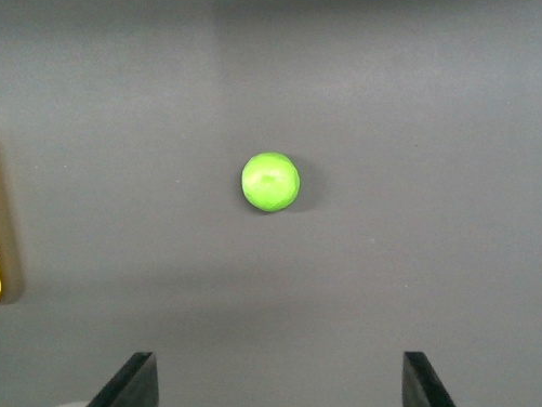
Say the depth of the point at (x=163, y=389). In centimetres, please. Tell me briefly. It's 67.0 cm away.
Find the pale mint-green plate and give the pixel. There isn't a pale mint-green plate in this view.
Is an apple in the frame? Yes.
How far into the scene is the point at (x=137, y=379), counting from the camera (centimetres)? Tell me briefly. That's 13.5 cm.
